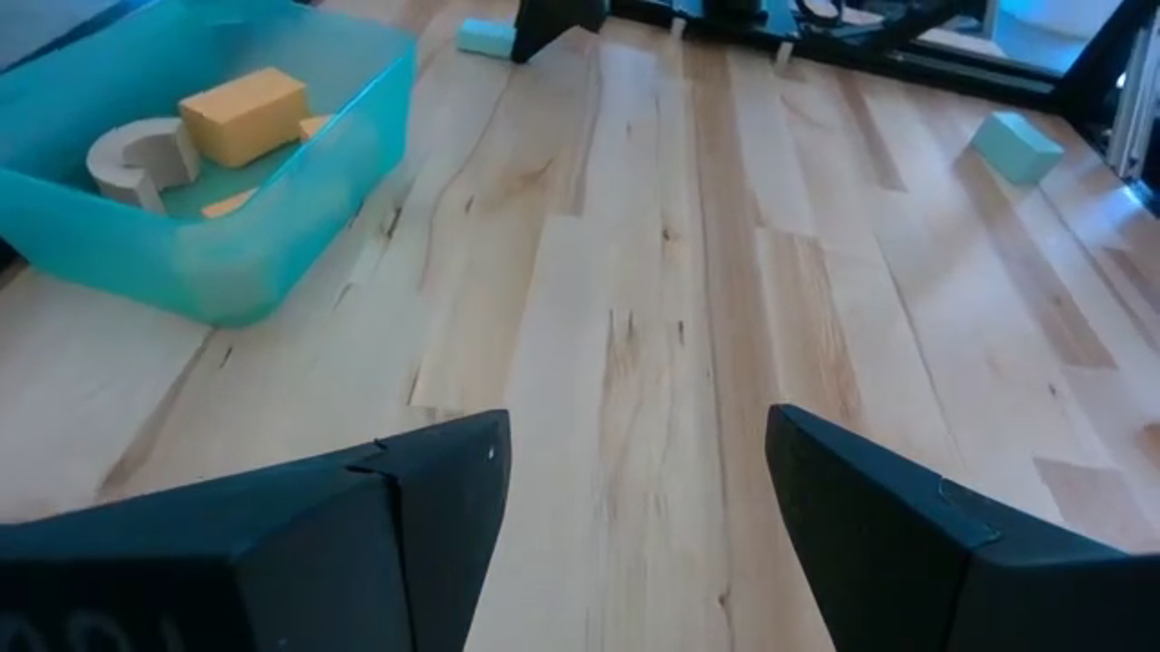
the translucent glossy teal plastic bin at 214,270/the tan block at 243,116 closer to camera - The translucent glossy teal plastic bin.
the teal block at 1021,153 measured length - 6.6 cm.
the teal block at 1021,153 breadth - 4.7 cm.
